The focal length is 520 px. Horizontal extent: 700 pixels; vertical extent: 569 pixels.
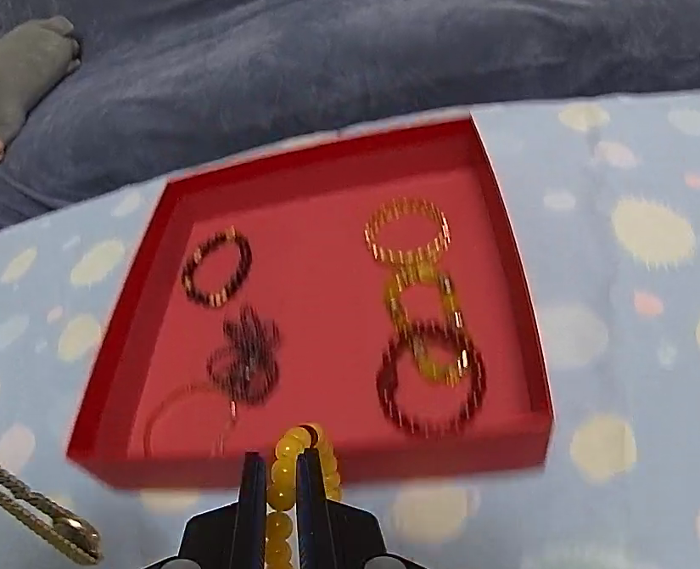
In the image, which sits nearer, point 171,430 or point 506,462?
point 506,462

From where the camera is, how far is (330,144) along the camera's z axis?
1.225 feet

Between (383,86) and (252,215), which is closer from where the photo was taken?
(252,215)

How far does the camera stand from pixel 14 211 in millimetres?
957

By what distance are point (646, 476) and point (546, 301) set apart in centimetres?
11.6

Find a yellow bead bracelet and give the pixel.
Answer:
(281, 521)

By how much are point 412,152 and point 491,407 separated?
201mm

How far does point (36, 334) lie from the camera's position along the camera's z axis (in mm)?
395

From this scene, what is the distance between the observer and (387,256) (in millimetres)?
340

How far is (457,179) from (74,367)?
1.040 ft

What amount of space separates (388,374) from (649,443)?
0.14 meters

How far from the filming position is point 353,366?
0.29 meters

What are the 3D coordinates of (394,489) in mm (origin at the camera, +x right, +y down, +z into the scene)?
(22, 96, 235)

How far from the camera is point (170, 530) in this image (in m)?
0.24

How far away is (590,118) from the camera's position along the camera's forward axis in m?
0.40

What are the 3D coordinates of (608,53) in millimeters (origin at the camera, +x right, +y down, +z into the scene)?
(431, -383, 732)

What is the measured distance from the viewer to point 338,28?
0.81 meters

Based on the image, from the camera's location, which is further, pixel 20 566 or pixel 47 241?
pixel 47 241
